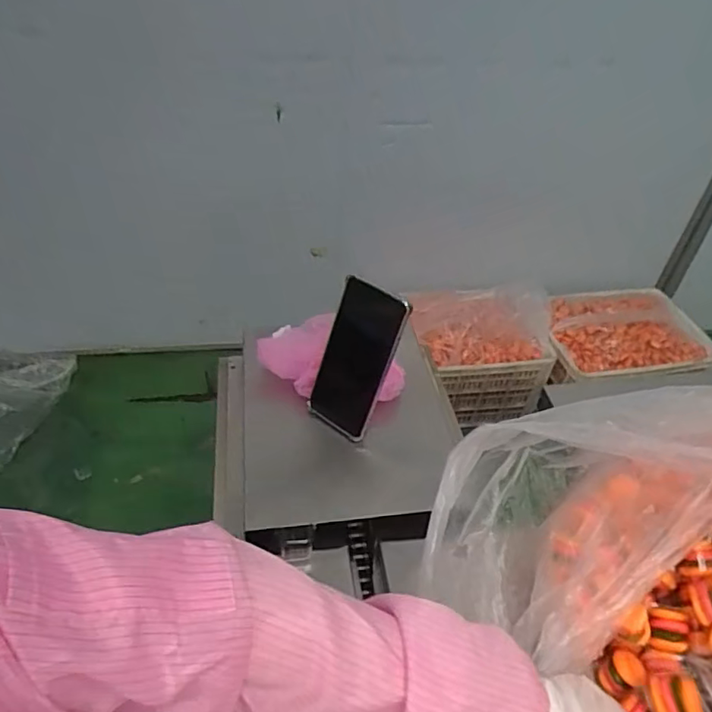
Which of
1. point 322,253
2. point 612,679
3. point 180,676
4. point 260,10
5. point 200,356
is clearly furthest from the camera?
point 200,356

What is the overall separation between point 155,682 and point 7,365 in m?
1.745

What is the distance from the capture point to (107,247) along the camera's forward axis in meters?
1.574

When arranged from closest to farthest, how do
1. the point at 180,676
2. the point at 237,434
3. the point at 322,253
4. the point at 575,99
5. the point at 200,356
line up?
the point at 180,676, the point at 237,434, the point at 575,99, the point at 322,253, the point at 200,356

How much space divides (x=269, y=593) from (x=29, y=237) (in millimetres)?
1572

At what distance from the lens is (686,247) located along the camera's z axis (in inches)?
69.29

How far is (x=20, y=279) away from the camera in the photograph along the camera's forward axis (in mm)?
1680

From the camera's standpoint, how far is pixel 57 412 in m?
1.549

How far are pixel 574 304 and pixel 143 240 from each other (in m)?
1.271

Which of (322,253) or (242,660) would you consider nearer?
(242,660)

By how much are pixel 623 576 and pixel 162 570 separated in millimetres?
336

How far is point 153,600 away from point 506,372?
1.356m

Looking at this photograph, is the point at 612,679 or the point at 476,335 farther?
the point at 476,335

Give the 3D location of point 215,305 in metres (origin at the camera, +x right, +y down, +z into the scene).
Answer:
(-0.429, -0.155, 1.713)

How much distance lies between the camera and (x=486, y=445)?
1.678 ft

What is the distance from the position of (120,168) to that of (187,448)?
761 millimetres

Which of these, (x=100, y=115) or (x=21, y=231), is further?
(x=21, y=231)

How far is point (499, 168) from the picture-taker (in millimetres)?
1243

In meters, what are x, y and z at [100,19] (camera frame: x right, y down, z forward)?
(-0.414, -0.546, 0.906)

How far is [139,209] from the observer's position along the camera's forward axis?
1458mm

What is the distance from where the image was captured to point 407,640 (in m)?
0.375

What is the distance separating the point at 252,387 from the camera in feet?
2.305

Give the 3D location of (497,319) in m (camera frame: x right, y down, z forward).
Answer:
(0.404, -0.105, 1.594)
